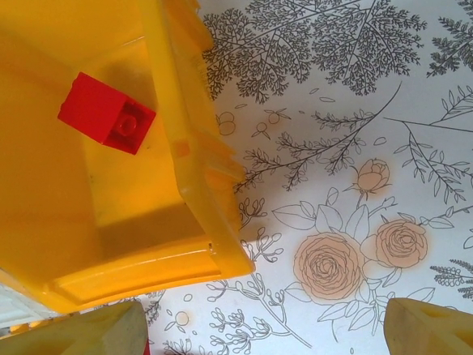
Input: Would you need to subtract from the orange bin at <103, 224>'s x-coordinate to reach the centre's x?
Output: no
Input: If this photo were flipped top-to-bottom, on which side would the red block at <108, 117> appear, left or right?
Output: left
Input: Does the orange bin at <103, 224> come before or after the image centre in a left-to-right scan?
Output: before
